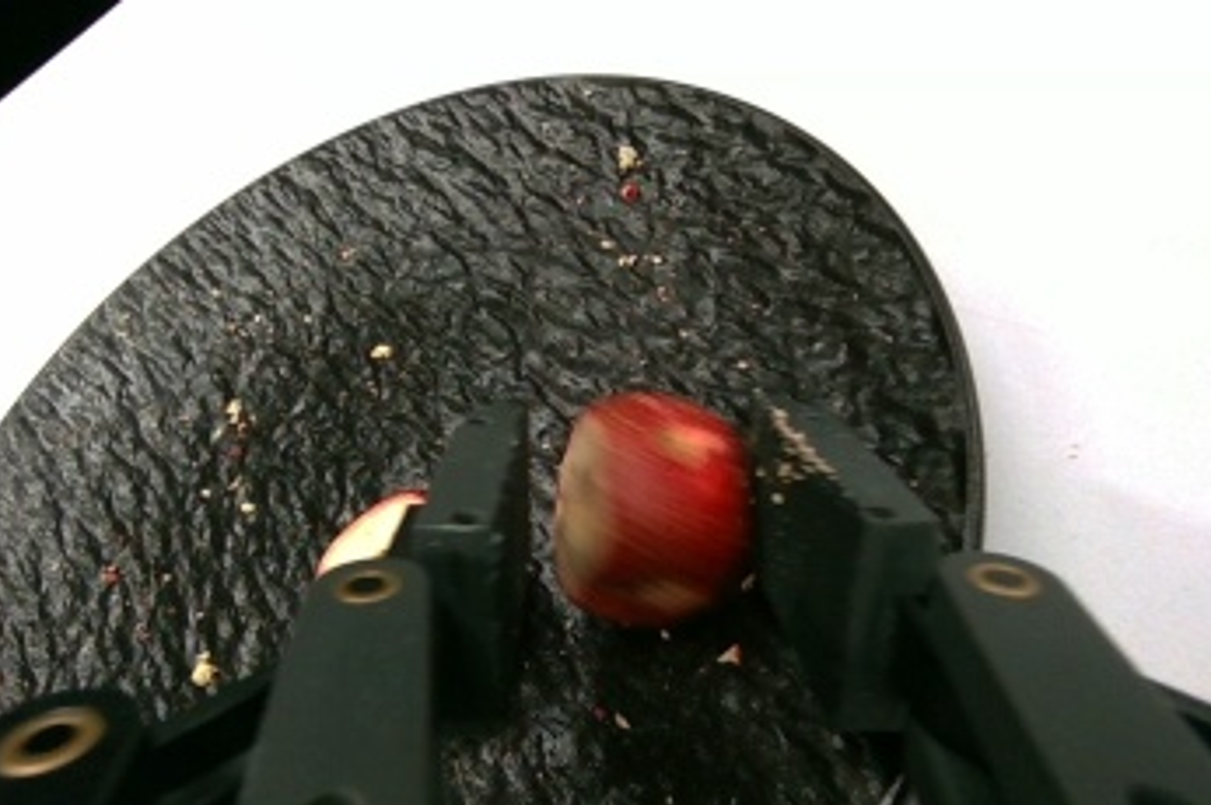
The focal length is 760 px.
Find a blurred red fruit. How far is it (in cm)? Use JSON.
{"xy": [656, 509], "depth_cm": 8.7}
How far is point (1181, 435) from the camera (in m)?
0.113
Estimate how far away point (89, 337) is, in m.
0.191
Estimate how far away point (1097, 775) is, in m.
0.046
